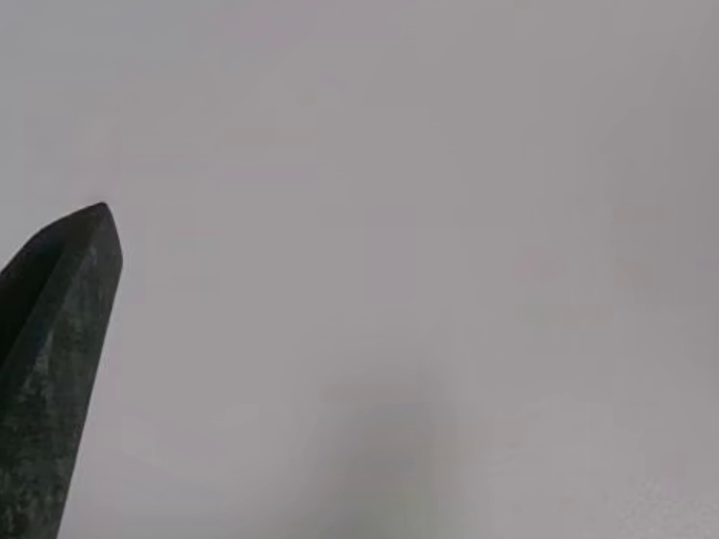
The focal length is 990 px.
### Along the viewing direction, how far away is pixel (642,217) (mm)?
Around 254 mm.

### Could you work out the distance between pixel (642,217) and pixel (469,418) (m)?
Around 0.070 m.

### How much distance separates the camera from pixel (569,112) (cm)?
Around 26.9 cm.

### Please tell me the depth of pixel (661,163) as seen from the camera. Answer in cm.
Around 26.0 cm.

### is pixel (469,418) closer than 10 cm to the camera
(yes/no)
No.

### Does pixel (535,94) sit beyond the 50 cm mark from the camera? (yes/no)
No.

